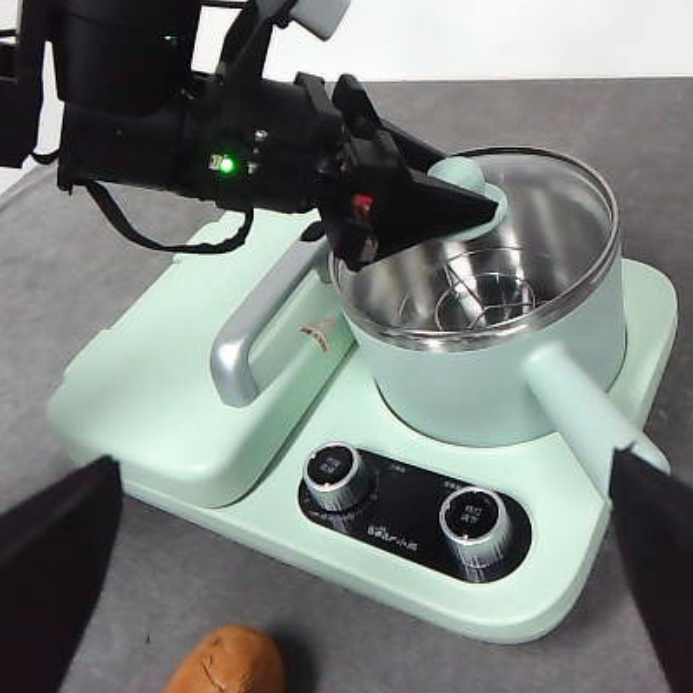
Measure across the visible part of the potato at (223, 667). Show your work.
Real size ≈ 5.4 cm
Opposite edges: (178, 667), (283, 667)
Size in pixels = 283 - 178 = 105 px
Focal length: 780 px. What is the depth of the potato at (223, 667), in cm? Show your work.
Depth = focal length * real size / size in pixels = 780 * 5.4 / 105 = 40.1 cm
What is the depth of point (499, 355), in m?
0.377
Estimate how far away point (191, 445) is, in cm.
45.0
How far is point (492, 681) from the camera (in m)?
0.392
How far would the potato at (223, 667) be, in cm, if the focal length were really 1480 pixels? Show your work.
Depth = focal length * real size / size in pixels = 1480 * 5.4 / 105 = 76.1 cm
